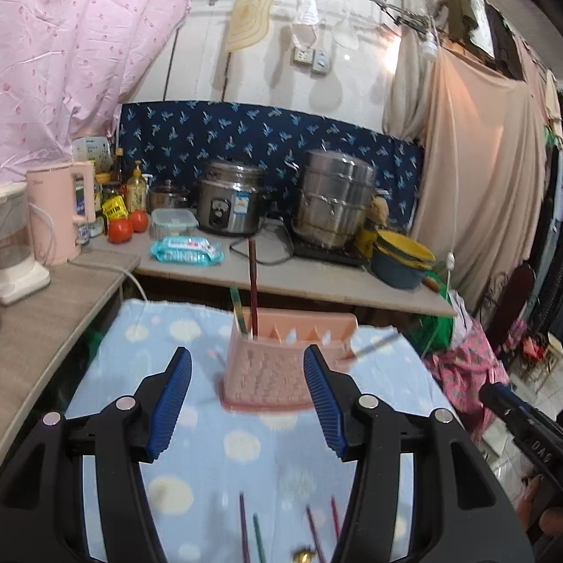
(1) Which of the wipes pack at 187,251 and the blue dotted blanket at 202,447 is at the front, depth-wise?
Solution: the blue dotted blanket
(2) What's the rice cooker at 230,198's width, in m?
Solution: around 0.220 m
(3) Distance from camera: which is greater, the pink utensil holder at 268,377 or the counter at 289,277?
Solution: the counter
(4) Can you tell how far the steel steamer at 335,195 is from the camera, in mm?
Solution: around 788 mm
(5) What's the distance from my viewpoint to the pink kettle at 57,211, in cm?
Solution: around 49.4 cm
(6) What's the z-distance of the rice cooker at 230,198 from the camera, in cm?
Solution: around 87.1 cm
